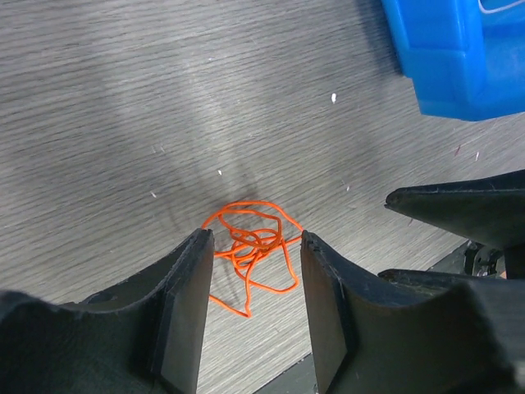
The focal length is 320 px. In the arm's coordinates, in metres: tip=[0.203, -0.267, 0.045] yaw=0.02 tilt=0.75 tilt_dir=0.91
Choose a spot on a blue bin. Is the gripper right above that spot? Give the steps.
Blue bin: at (462, 53)
Where the gripper would land: (227, 216)
Error right in the image ≈ 0.096 m
Error up in the image ≈ 0.081 m
Image right, in the arm's axes = (cos(yaw), sin(yaw)) = (cos(0.02), sin(0.02)) = (1.000, 0.020)
Image up, in the arm's axes = (-sin(yaw), cos(yaw)) = (-0.020, 1.000)
Move = error right · image right + error up · image up = 0.096 · (1.000, 0.020) + 0.081 · (-0.020, 1.000) = (0.094, 0.083) m
New position = tip + move = (0.203, -0.267) + (0.094, 0.083) = (0.297, -0.184) m
Length of the move = √(0.094² + 0.083²) = 0.125 m
Lined up (within 0.02 m)? 0.125 ≥ 0.02, so no
